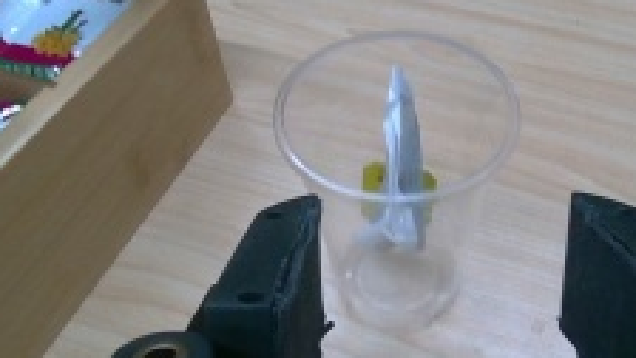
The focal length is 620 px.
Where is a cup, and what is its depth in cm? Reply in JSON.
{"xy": [396, 271], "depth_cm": 20.1}
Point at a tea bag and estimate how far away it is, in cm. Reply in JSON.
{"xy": [401, 154], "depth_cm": 18.2}
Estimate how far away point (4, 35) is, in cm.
25.0
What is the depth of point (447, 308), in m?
0.239
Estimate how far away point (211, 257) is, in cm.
25.7
